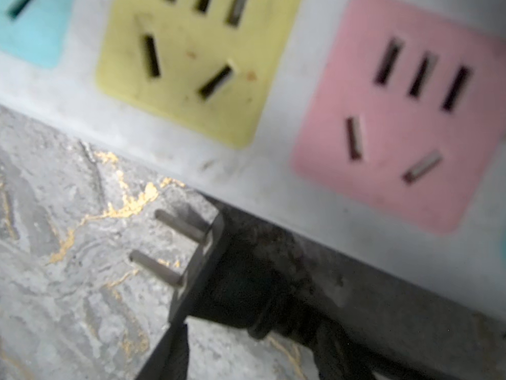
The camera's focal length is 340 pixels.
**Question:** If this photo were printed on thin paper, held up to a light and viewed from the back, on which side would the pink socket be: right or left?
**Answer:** left

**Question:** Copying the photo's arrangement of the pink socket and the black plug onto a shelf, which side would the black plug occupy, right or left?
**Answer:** left

